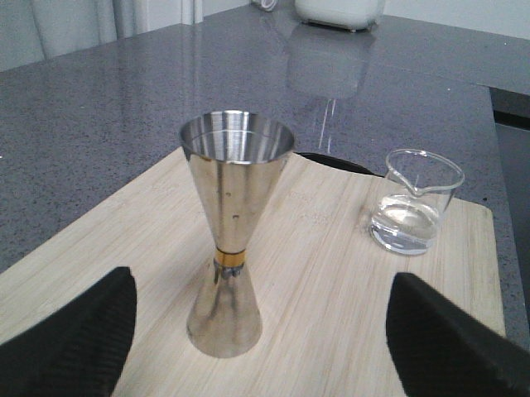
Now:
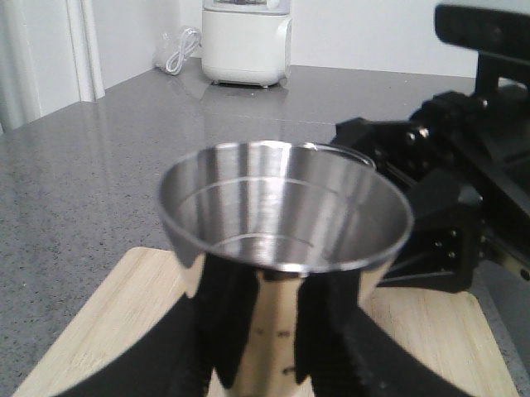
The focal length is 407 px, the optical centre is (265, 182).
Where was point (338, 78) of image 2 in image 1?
[432, 32]
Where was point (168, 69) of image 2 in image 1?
[263, 5]
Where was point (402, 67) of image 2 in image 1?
[506, 29]
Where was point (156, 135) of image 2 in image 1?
[241, 58]
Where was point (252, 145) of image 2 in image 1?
moved
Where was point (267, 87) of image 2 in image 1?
[354, 31]
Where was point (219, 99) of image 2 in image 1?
[305, 37]
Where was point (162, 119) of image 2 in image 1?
[249, 46]
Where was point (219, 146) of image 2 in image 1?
moved
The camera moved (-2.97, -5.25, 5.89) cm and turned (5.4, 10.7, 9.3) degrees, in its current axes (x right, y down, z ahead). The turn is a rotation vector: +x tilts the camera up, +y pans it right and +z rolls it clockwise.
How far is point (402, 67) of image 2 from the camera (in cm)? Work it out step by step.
In image 1: (506, 29)
Lens distortion: small
Corrected for the turn = (506, 29) rotated by (-5.4, -10.7, -9.3) degrees = (386, 55)
Shift in x = 386 - 402 = -16 px
Pixels from centre = 386 - 265 = 121 px
Depth = (focal length * move right - pixels from centre * move ahead) / shift = (407 * (-2.97) - 121 * 5.89) / (-16) = (-1208.79 - 712.69) / (-16) = -1921.48 / (-16) = 120.1 cm
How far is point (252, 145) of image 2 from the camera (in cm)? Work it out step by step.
In image 1: it moved, so can't triangulate
Depth ~ 10.2 cm
